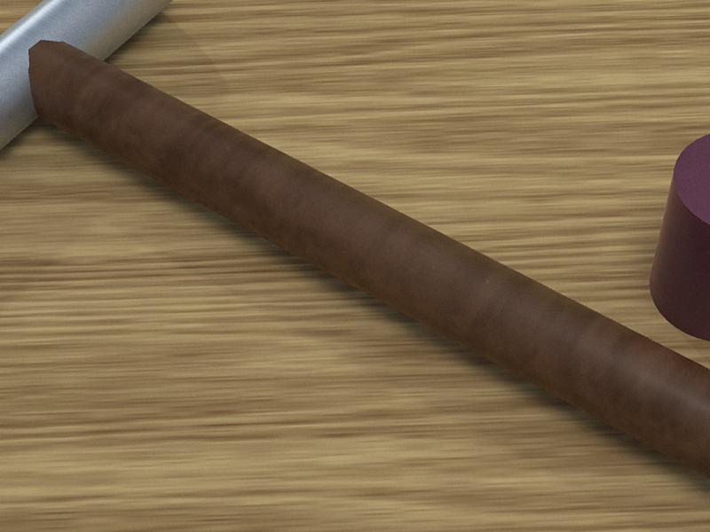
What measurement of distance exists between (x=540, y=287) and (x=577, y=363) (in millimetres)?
25

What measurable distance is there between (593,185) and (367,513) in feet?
0.429

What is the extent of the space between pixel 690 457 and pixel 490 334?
60 millimetres

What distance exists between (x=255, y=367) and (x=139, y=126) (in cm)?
8.2

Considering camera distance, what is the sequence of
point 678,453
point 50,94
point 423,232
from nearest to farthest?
point 678,453, point 423,232, point 50,94

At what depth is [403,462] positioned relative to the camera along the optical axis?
1.230 feet

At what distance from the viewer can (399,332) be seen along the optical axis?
1.316ft

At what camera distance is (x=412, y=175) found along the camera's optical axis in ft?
1.439

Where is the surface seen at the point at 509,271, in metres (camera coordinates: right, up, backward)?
(0.041, -0.002, -0.384)

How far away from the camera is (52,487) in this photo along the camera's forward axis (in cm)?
37.3

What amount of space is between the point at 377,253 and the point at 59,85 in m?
0.117

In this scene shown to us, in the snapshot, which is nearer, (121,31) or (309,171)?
(309,171)

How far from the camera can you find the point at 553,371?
14.57 inches

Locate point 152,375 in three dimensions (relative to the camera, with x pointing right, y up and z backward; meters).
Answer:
(-0.056, -0.030, -0.394)

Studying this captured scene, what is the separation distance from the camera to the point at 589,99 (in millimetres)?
457

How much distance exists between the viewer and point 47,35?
444mm

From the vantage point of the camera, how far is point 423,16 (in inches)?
19.04

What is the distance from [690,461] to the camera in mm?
359

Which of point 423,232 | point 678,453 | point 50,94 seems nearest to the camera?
point 678,453

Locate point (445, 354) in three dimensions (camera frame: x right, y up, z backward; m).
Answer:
(0.025, -0.024, -0.396)

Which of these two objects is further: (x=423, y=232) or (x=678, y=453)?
(x=423, y=232)

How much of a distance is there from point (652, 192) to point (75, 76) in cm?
17.7
